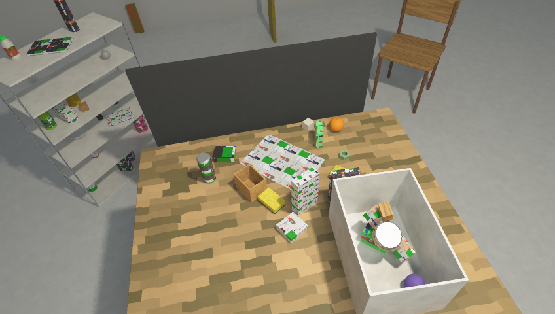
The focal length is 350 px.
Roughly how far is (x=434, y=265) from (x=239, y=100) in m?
1.20

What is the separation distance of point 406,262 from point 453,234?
0.21m

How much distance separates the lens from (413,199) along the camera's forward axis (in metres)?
1.14

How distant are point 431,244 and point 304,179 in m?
0.44

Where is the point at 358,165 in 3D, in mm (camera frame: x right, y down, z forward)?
(334, 37, 1452)

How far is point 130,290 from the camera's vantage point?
1.14 meters

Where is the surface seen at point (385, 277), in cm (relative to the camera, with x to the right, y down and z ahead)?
(34.9, 38.9, 113.1)

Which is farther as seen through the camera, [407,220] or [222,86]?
[222,86]

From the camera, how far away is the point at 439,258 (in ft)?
3.36

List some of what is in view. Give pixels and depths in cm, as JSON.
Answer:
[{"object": "block", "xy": [308, 124], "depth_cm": 157.5}, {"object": "can", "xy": [387, 235], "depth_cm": 107.5}, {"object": "box", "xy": [292, 227], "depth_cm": 124.1}]

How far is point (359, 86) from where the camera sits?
191.8cm

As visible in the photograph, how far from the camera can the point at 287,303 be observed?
43.04 inches

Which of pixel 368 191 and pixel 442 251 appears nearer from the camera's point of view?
pixel 442 251

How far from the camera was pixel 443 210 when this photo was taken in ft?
4.23

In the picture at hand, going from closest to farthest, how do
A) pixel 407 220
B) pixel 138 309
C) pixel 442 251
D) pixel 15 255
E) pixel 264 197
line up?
pixel 442 251
pixel 138 309
pixel 407 220
pixel 264 197
pixel 15 255

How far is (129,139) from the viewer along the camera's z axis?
266.4cm

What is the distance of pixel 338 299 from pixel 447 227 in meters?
0.48

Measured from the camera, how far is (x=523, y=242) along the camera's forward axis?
2.20 meters
